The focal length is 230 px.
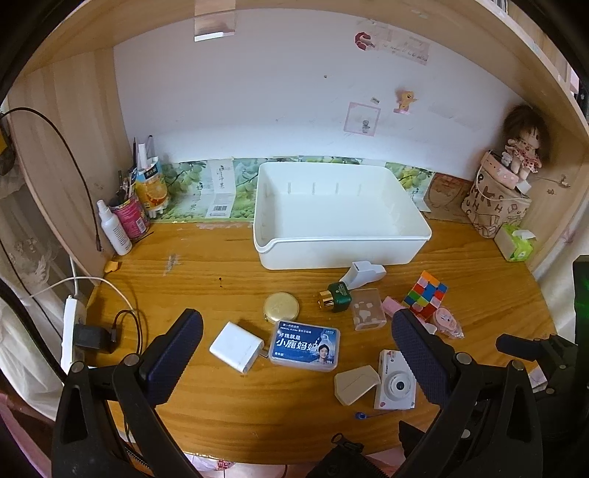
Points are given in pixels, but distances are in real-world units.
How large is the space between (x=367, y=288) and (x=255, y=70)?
1.355 ft

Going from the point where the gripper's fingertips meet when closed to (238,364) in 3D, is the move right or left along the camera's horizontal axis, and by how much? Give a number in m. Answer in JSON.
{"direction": "left", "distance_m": 0.065}

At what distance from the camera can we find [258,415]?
21.5 cm

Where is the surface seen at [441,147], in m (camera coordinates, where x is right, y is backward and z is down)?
(0.324, -0.386, -0.215)

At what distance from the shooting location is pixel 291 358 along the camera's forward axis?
0.24 meters

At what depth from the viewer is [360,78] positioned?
30.5cm

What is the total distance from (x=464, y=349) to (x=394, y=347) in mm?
137

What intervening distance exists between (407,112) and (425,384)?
449 mm

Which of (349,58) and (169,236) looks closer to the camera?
(349,58)

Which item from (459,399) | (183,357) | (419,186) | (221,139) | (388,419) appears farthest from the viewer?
(419,186)

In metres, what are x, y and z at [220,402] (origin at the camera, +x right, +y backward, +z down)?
(-0.092, -0.221, 0.196)

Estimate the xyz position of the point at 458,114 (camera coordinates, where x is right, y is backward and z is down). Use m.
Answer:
(0.344, -0.320, -0.276)

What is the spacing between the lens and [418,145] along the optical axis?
0.39 m

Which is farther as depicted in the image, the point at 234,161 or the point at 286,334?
the point at 234,161

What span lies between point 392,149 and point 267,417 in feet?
1.66

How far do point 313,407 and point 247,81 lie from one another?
0.50 metres

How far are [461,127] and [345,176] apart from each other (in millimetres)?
302

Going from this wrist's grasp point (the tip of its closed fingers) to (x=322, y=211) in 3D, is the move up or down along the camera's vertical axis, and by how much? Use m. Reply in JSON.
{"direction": "up", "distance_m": 0.106}

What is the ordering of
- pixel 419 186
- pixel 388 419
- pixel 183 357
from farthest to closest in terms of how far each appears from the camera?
pixel 419 186 → pixel 388 419 → pixel 183 357

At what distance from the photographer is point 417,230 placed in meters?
0.38

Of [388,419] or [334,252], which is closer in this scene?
[388,419]

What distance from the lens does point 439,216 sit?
485 mm

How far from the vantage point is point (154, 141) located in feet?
1.24

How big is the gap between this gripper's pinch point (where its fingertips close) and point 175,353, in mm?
74

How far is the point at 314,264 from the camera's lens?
0.36 metres

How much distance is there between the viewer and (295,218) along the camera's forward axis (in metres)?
0.45

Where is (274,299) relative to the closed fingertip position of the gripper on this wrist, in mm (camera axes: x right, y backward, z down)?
(-29, -187, 43)
